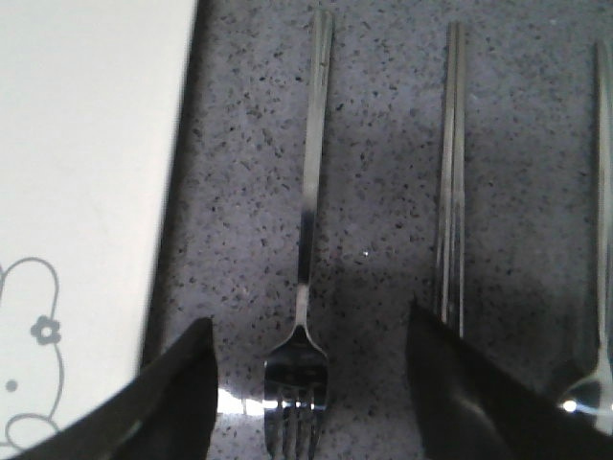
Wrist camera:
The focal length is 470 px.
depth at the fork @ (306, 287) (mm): 190
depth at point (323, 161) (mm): 200
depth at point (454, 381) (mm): 83
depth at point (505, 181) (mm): 199
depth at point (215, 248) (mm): 193
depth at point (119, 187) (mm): 195
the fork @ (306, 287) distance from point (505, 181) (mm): 94
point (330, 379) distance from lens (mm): 187
